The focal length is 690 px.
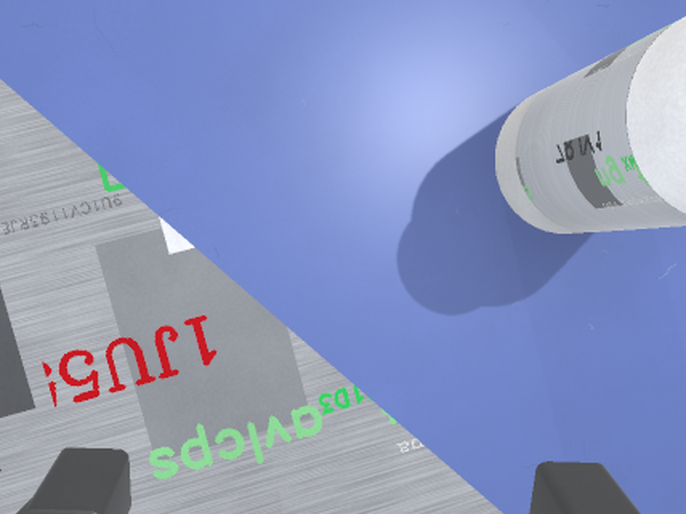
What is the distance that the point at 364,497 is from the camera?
0.707 feet

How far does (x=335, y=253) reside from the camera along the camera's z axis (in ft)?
0.702

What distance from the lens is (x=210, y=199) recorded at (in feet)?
0.678

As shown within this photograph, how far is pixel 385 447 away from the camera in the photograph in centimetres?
21.7

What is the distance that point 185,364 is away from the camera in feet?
0.674

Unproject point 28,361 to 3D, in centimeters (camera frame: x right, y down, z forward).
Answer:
(-9.3, 3.1, 19.7)

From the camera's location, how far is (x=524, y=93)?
225 mm

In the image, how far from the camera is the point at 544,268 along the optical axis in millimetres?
227

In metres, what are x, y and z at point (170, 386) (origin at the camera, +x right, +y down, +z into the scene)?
(-0.052, 0.039, 0.204)

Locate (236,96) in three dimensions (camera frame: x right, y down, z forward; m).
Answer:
(-0.032, -0.048, 0.208)

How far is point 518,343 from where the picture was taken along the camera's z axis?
0.225 meters

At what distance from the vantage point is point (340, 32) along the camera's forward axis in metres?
0.214
